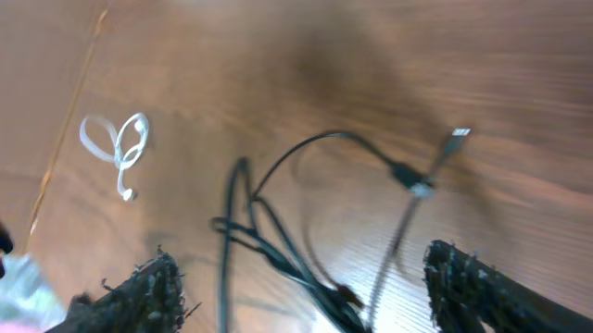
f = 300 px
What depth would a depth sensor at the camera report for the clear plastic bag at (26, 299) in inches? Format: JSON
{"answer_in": 32.2}
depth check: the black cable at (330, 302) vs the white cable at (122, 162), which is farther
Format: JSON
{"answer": "white cable"}
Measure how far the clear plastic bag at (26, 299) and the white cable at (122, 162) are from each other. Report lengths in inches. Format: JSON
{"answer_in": 23.1}
